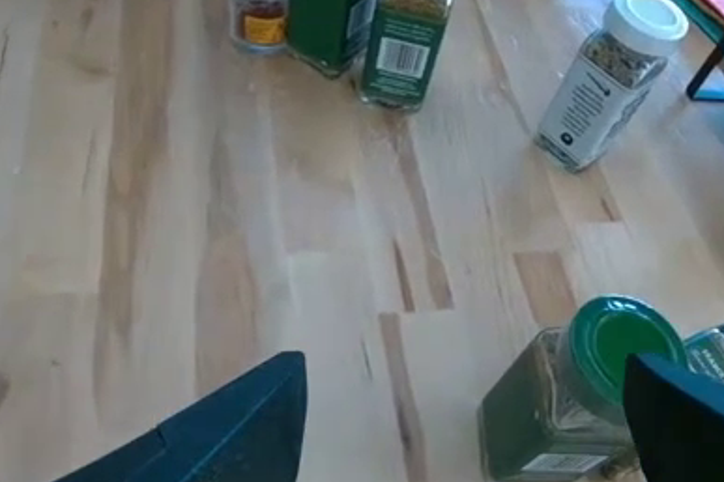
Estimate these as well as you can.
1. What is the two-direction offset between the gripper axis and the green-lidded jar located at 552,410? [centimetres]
You'd move 4.0 cm right and 6.7 cm down.
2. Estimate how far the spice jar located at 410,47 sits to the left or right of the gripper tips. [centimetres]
That's 1.2 cm left.
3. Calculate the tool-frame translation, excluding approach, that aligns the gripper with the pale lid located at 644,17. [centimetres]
Go 11.6 cm right and 7.2 cm up.
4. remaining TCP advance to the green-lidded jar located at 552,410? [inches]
Approximately 3.6 in.
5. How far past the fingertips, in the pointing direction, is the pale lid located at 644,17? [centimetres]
Estimated 26.2 cm.
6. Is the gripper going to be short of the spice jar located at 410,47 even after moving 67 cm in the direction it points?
No.
